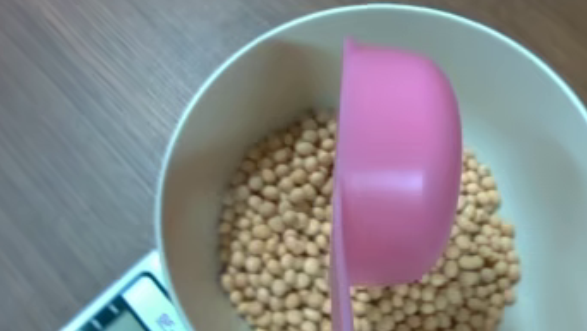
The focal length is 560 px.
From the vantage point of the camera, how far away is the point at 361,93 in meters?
0.14

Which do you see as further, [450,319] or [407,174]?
[450,319]

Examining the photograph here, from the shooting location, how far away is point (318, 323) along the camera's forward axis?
22.2 cm

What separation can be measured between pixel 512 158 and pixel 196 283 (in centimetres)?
14.5

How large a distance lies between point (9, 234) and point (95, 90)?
0.09 m

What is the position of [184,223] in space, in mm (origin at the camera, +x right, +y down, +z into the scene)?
(-39, 22, 213)

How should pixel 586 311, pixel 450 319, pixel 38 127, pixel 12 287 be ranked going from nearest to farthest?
pixel 586 311
pixel 450 319
pixel 12 287
pixel 38 127

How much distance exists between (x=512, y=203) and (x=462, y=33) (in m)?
0.08

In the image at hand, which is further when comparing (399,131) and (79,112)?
(79,112)

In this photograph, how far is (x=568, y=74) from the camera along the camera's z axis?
32.8 centimetres

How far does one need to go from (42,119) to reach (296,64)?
0.574ft

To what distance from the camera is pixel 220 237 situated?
23.7cm

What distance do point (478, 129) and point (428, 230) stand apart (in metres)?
0.13

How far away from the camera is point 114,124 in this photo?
0.33m

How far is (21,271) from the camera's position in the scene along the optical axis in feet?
0.99

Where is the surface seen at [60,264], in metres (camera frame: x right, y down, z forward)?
(-0.119, 0.052, 0.301)

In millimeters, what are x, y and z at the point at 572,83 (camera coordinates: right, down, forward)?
(171, -51, 326)

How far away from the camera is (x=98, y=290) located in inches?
11.54

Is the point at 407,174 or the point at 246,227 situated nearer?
the point at 407,174

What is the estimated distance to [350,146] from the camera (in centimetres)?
13.0

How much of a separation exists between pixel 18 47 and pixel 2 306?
158mm

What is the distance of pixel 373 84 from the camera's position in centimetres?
13.8

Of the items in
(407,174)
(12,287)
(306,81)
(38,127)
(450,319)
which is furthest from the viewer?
(38,127)
